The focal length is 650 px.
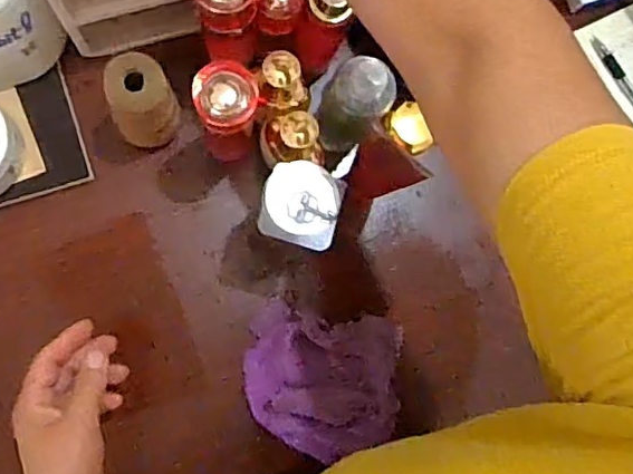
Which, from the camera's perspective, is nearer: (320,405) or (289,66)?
(289,66)

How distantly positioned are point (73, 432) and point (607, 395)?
34.4 cm

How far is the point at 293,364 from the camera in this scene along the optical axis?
0.598m

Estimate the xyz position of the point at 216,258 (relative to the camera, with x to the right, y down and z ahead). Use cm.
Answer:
(-9.6, 2.0, 61.3)

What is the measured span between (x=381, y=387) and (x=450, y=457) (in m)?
0.319

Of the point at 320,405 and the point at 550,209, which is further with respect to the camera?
the point at 320,405

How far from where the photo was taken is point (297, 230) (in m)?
0.482

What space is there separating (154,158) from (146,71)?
11.5cm

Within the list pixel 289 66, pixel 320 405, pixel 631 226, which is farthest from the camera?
pixel 320 405

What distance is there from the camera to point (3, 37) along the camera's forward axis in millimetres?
510

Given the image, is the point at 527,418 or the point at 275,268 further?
the point at 275,268

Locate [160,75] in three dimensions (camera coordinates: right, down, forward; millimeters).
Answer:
(-128, -132, 518)

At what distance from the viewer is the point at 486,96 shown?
1.028ft

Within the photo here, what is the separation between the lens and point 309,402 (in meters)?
0.597

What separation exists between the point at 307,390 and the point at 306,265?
0.381 ft

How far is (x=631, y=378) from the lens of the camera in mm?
238

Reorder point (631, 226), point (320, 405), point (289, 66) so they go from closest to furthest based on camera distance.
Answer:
1. point (631, 226)
2. point (289, 66)
3. point (320, 405)

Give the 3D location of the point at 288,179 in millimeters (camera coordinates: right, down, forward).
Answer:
(-21, -44, 482)

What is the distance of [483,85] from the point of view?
0.312m

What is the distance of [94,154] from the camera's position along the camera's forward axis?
1.996ft

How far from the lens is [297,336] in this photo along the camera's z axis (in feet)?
1.966

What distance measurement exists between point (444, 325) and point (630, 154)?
38.7 centimetres

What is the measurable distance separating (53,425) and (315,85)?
0.368m
